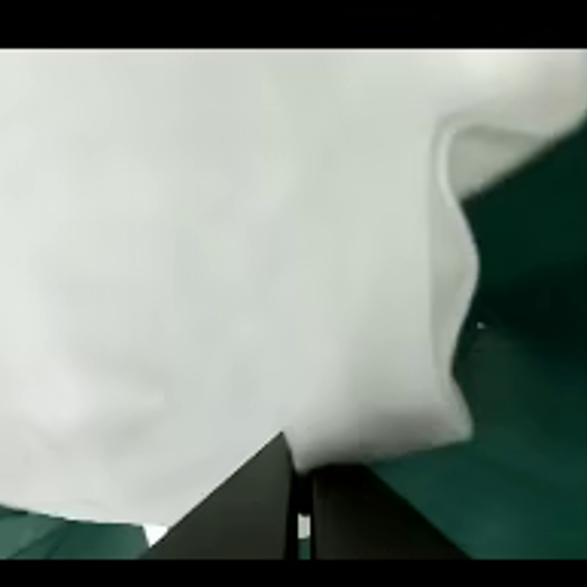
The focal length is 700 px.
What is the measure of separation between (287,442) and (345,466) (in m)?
0.020

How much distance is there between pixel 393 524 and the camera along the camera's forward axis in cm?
11.2

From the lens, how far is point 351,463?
0.139 metres

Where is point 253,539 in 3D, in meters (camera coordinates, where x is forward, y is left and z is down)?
(0.107, 0.006, 0.039)

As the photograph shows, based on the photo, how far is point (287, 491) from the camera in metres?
0.132

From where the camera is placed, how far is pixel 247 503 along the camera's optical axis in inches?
4.73

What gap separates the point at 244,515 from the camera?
115 mm

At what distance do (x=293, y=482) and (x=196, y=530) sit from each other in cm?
3.5

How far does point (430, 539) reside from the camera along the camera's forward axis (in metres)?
0.106

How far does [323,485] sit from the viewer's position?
130mm

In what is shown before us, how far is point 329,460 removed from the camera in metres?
0.140

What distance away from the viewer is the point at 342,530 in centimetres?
11.0

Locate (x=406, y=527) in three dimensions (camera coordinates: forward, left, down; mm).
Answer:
(110, -18, 38)

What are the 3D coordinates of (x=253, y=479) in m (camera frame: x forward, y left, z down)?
(0.132, 0.008, 0.036)
